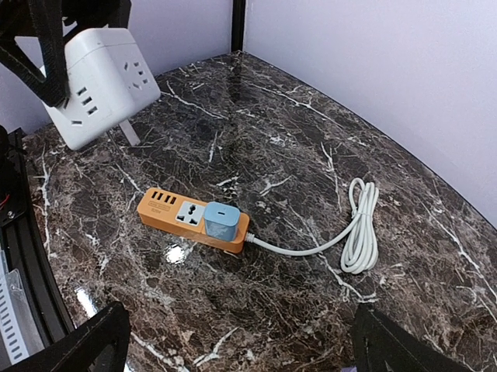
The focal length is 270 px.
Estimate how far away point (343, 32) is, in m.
0.541
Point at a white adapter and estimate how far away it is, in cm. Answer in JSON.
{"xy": [112, 84], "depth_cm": 12.3}
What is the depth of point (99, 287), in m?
0.311
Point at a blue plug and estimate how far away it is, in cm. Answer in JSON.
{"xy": [221, 217], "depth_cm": 31.4}
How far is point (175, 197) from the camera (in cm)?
37.8
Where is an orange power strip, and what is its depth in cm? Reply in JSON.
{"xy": [175, 213], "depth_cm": 36.1}
